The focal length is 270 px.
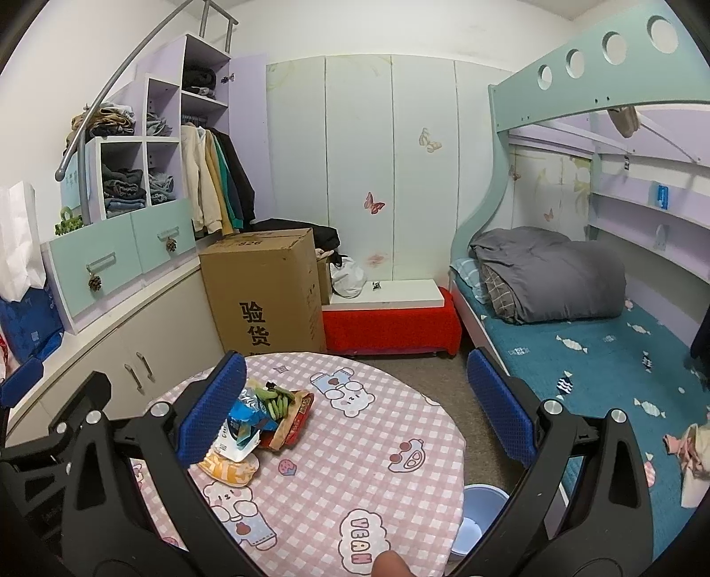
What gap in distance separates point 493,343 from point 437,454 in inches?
33.11

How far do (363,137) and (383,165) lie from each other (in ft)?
0.67

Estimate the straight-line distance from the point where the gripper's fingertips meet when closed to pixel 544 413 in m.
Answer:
0.09

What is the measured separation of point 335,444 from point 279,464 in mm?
92

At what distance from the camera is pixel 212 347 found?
110.4cm

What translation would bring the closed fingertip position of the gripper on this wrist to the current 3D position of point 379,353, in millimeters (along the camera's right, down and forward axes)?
(132, 430, 1427)

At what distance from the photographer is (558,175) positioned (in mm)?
1404

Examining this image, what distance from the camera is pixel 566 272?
1007 mm

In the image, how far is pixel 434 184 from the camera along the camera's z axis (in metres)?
1.54

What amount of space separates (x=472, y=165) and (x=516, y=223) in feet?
1.60

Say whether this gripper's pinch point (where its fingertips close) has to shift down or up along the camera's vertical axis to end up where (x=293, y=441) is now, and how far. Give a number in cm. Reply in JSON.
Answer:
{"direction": "down", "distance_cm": 20.7}

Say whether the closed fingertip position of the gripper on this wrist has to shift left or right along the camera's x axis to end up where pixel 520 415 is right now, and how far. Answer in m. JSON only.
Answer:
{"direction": "right", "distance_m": 0.049}

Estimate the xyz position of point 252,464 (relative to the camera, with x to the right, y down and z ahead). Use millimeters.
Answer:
(-141, 257, 283)

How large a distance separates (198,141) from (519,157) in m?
1.83

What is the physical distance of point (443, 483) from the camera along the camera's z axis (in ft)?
0.89

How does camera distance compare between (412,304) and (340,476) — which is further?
(412,304)

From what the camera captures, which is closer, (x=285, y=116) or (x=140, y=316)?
(x=140, y=316)

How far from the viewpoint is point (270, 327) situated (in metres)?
1.11

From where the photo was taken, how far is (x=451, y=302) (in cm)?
154.6

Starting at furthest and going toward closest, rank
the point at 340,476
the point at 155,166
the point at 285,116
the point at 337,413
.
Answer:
the point at 285,116 → the point at 155,166 → the point at 337,413 → the point at 340,476

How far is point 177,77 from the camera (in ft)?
2.71

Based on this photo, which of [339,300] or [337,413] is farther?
[339,300]

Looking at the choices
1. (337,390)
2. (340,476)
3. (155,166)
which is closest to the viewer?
(340,476)

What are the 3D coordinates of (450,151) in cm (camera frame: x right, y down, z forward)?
(55.8, -72.6, 145.2)

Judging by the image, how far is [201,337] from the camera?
1026 mm

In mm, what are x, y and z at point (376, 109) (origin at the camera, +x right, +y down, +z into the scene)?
(117, -957, 1399)

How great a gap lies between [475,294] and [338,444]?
1.23m
